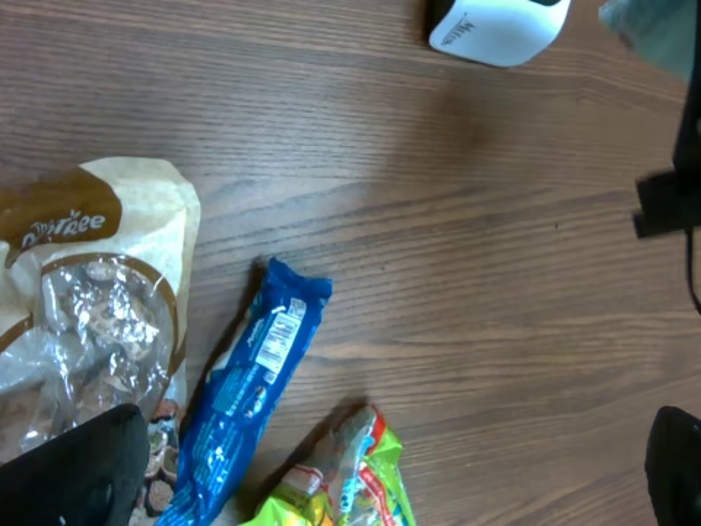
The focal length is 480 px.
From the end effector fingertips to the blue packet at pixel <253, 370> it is 21.8cm.
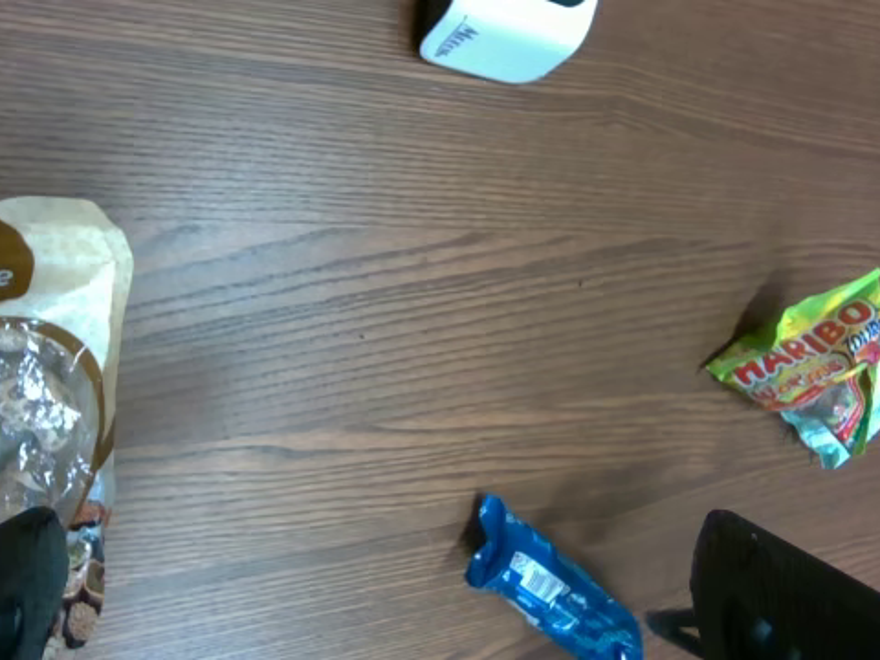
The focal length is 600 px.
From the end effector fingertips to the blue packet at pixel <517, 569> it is 31.6cm.
